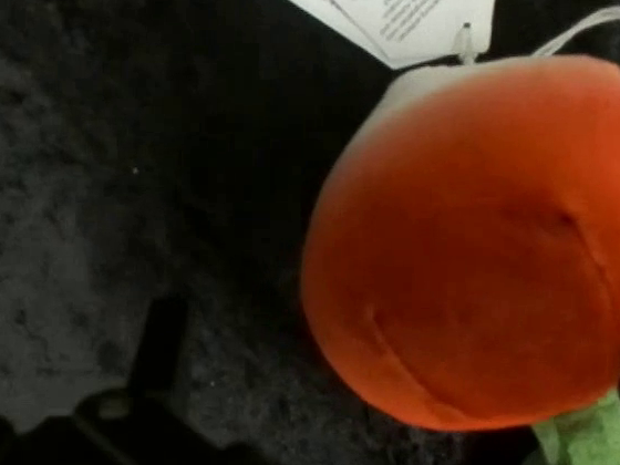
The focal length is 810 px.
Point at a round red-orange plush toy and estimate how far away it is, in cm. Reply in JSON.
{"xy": [505, 237], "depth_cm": 13.2}
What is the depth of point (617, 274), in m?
0.132
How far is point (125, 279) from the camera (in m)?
0.202
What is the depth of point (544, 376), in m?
0.137
